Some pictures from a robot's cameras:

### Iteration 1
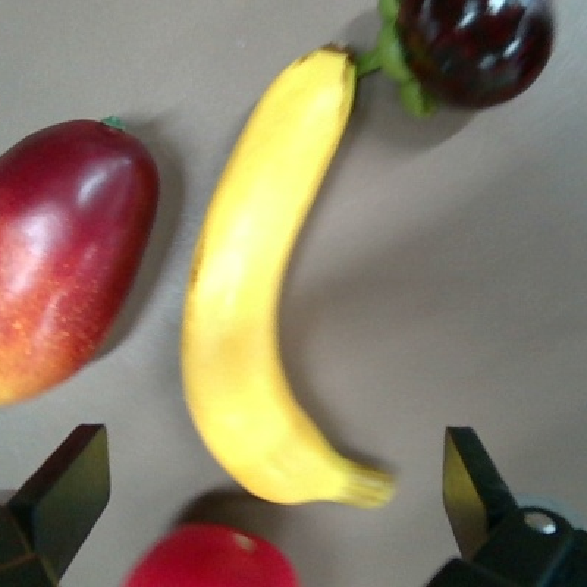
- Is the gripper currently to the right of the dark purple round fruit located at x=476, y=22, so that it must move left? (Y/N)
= N

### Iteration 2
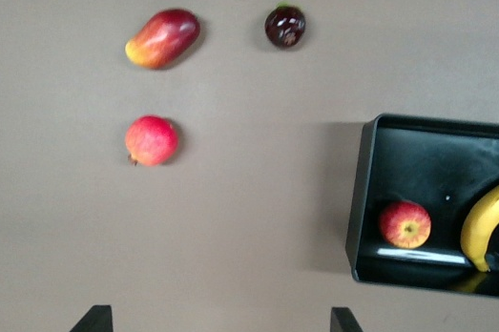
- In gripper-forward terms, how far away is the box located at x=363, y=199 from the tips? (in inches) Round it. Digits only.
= 14
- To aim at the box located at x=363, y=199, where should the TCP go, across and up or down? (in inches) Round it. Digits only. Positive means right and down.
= (7, 0)
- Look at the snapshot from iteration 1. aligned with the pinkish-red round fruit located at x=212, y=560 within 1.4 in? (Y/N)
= N
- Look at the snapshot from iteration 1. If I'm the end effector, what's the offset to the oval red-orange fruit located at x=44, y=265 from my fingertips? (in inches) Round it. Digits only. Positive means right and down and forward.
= (-3, -2, 1)
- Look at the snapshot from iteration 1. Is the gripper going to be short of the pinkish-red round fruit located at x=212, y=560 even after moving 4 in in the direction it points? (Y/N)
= N
